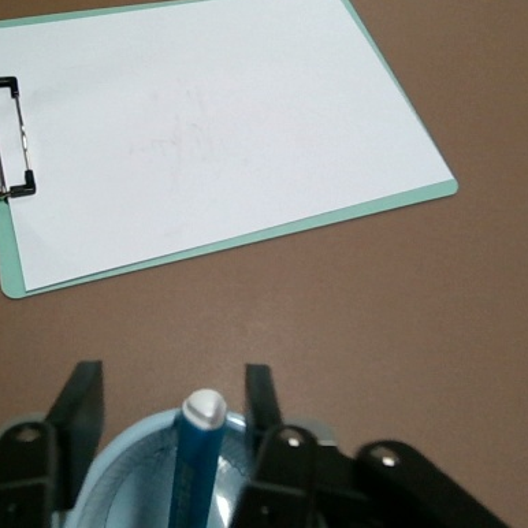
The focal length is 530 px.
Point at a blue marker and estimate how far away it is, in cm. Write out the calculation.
Position in the image: (200, 424)
Edges: (177, 457), (218, 460)
Apparent span = sqrt((218 - 177)^2 + (460 - 457)^2) = 41 px
Real span: about 1.3 cm
Distance from the camera = focal length * real span / apparent span = 530 * 1.3 / 41 = 16.8 cm
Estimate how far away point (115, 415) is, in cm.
27.5
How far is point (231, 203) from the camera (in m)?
0.344
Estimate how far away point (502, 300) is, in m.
0.334
